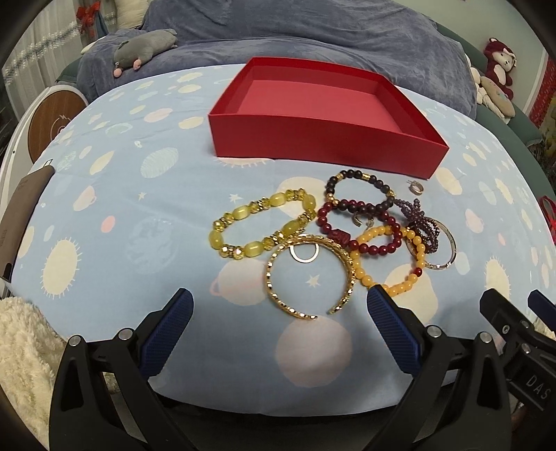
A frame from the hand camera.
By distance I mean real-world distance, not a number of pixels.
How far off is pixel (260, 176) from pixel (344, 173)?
approx. 7.8cm
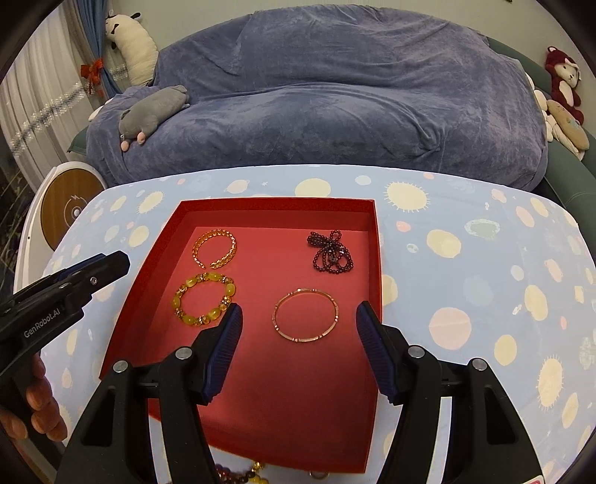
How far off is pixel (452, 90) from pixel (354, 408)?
approx. 116.6cm
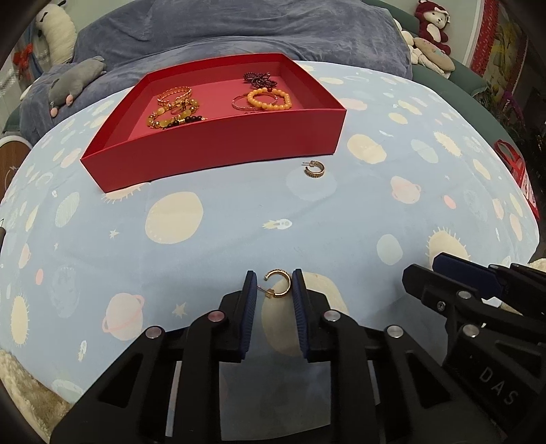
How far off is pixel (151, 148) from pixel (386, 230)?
approx. 19.8cm
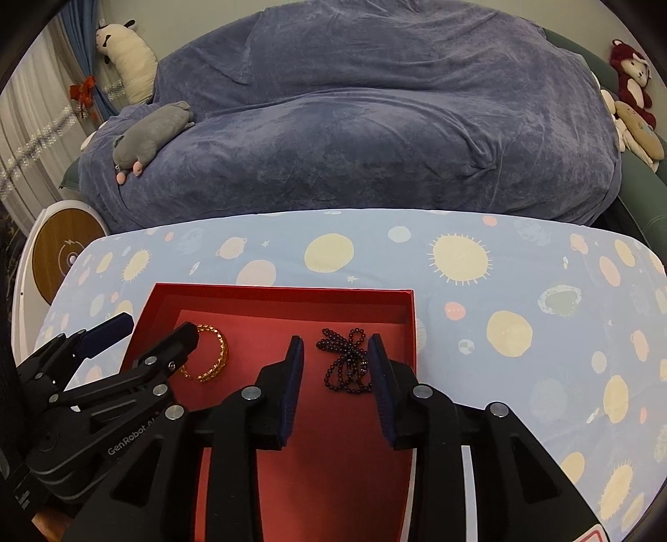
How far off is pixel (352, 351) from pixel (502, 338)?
approx. 13.1cm
